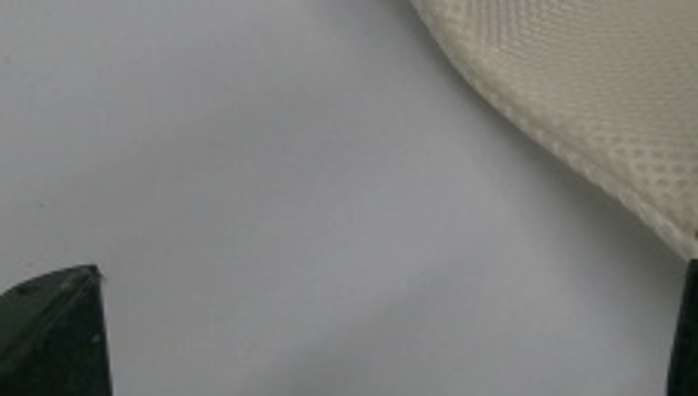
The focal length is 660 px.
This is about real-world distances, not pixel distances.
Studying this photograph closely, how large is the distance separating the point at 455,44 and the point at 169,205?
0.309 ft

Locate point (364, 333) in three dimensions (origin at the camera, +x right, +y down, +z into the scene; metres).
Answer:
(0.004, 0.032, 0.155)

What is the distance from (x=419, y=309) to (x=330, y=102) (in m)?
0.069

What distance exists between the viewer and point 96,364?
8.7 centimetres

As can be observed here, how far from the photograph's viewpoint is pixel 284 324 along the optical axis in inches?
6.06

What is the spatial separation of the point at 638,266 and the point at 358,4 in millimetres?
117

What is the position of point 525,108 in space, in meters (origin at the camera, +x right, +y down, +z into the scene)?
(0.049, -0.025, 0.190)

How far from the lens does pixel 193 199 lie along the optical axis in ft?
0.563

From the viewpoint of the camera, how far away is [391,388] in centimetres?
14.8

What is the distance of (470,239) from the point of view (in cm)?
17.3

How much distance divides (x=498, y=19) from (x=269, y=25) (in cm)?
7.0

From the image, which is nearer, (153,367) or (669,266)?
(153,367)

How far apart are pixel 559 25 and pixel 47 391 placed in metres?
0.189

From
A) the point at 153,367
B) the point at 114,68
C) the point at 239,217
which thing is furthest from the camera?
the point at 114,68

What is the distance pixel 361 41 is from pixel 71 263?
0.110m

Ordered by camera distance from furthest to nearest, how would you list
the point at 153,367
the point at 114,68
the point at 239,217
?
the point at 114,68, the point at 239,217, the point at 153,367

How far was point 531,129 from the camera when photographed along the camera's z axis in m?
0.188

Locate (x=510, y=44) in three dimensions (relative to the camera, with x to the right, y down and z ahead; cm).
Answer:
(4.8, -4.6, 20.5)

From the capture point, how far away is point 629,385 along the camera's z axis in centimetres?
15.4

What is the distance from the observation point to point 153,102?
0.621 ft

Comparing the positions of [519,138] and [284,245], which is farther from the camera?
[519,138]

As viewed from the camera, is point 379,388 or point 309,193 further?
point 309,193

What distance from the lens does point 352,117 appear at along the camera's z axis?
19.3 cm
